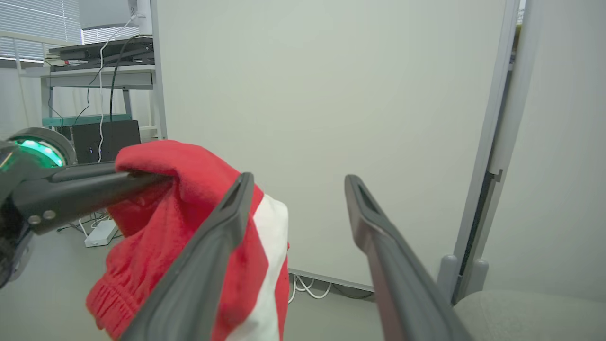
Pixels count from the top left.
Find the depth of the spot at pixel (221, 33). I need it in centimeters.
67.3 cm, roughly.
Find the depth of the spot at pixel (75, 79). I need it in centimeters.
109.2 cm, roughly.
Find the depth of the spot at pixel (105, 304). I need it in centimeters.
10.9 cm, roughly.
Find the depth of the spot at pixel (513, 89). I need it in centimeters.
51.4 cm, roughly.
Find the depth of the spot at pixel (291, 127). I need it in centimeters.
68.6 cm, roughly.
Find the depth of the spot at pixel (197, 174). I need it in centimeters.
11.7 cm, roughly.
